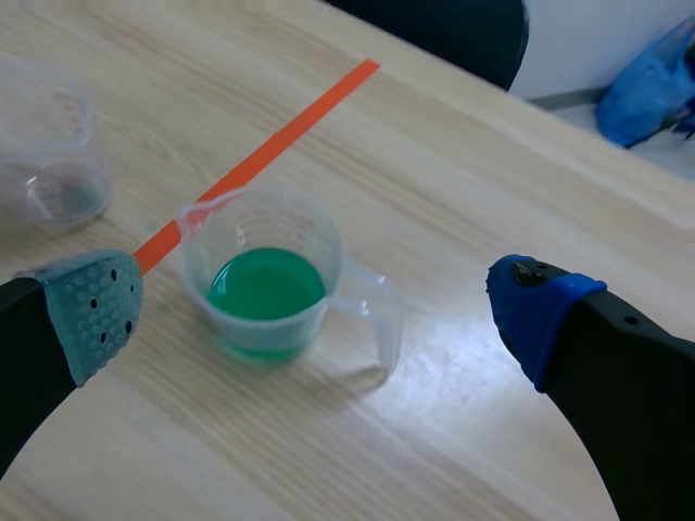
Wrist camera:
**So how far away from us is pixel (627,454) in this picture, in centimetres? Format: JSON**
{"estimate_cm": 7.2}

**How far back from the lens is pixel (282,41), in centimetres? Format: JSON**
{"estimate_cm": 48.4}

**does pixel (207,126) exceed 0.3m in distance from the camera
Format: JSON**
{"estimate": true}

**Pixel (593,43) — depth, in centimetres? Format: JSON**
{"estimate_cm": 138.8}

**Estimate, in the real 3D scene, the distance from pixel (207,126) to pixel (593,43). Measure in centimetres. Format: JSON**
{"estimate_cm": 147.9}

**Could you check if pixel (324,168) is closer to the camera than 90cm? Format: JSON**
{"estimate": true}

